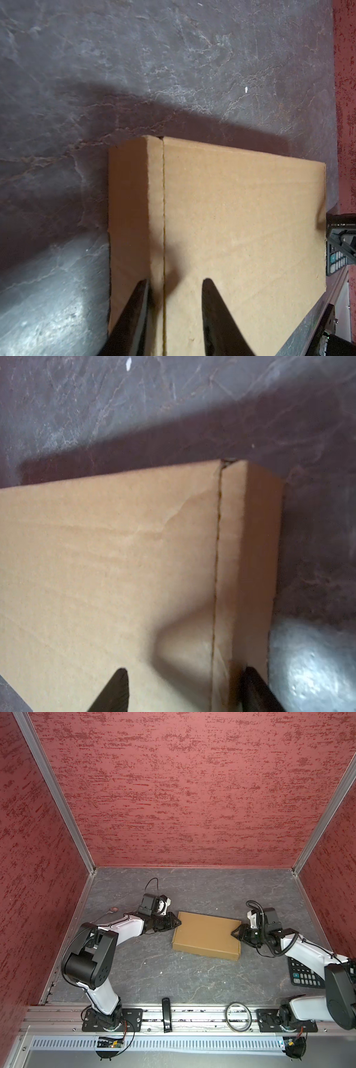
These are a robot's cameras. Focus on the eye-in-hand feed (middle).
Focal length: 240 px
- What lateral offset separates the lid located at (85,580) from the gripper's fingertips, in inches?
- 2.0 inches left
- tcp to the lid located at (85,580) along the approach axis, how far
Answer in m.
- about 0.045 metres
